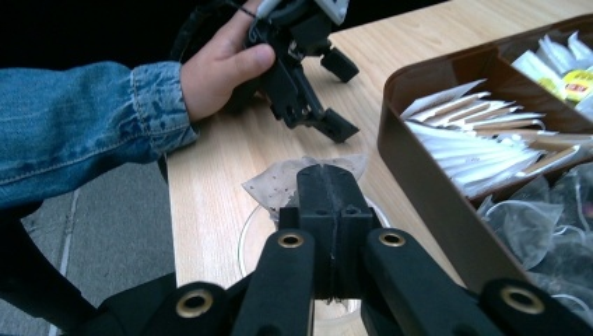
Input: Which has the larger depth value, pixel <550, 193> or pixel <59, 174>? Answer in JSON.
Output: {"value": "pixel <59, 174>"}
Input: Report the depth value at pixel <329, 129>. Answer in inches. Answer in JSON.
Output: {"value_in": 11.0}
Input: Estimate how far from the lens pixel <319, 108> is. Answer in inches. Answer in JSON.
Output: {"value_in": 10.2}
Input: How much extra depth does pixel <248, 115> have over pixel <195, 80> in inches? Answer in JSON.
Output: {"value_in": 2.8}
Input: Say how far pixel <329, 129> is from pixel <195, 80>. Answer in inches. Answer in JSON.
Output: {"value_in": 5.0}
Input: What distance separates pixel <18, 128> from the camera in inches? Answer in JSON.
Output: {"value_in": 9.6}
